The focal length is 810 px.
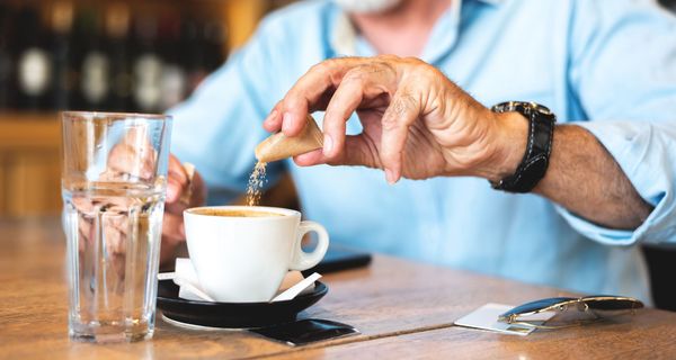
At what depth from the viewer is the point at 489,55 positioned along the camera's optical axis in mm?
1433

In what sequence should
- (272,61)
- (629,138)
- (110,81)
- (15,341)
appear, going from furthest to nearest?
1. (110,81)
2. (272,61)
3. (629,138)
4. (15,341)

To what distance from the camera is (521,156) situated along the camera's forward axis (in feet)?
3.17

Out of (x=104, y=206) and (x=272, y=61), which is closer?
(x=104, y=206)

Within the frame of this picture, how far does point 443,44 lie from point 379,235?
362 mm

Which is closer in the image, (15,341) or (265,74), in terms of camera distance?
(15,341)

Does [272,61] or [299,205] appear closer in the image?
[272,61]

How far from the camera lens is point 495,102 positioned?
140 cm

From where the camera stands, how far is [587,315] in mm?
818

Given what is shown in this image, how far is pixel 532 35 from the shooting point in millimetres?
1405

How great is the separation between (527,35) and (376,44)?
301mm

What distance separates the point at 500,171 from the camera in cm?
99

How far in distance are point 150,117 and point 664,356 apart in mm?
483

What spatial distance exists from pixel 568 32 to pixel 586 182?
0.41 meters

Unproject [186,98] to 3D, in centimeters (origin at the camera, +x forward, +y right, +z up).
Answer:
(279, -52, 28)

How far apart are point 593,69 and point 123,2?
1.90 metres

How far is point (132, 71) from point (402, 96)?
2023mm

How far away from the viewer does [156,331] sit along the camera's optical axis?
720mm

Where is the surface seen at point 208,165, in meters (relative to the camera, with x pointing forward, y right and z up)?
(1.62, -0.26, 0.03)

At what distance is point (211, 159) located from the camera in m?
1.62

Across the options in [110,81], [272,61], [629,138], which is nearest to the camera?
[629,138]

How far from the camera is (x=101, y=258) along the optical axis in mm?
682

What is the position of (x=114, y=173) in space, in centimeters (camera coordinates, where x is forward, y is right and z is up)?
(67, -18, 1)
